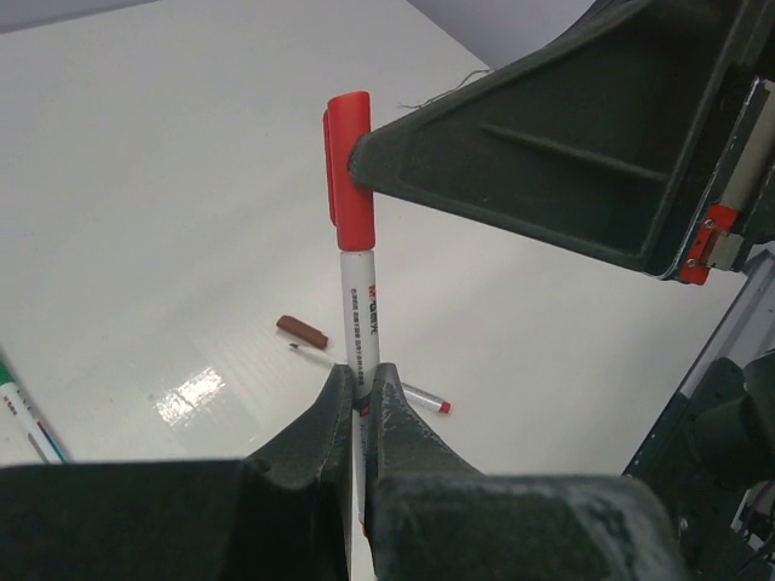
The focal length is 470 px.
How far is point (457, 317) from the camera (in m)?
0.42
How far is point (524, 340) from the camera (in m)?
0.43
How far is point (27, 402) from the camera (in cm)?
31.0
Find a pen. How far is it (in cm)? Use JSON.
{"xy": [12, 393], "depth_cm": 30.5}
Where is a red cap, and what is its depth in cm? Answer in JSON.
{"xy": [348, 115], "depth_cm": 12.2}
